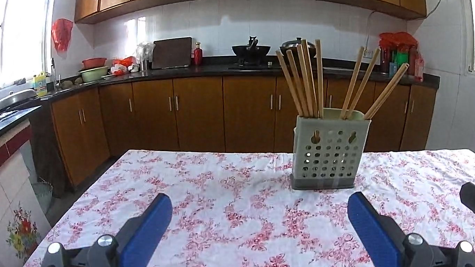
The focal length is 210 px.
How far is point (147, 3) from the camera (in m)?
1.506
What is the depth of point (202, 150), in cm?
161.4
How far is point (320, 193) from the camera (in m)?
0.373
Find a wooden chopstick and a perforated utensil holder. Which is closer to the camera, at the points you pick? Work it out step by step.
Wooden chopstick: at (403, 67), depth ≈ 26.7 cm
Perforated utensil holder: at (328, 147), depth ≈ 35.5 cm
Comparison: 26.7 < 35.5
Closer to the camera: wooden chopstick
